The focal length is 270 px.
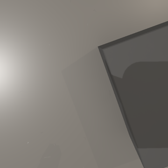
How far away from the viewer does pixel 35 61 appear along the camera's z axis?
1.022ft

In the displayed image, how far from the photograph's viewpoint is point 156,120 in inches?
8.75

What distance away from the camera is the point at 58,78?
31.4cm

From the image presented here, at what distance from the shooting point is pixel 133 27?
0.304 m

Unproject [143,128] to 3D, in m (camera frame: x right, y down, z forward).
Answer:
(0.050, 0.038, 0.223)

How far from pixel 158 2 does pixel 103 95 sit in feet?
0.410

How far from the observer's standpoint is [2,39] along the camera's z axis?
30.8 cm

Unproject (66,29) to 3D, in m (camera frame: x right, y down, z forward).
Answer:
(-0.020, -0.062, 0.305)

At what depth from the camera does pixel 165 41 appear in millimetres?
212

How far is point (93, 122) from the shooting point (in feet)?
1.059

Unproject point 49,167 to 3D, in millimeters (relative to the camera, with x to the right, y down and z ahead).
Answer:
(-43, 104, 333)

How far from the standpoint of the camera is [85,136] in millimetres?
326

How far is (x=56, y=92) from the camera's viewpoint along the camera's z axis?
0.317 m
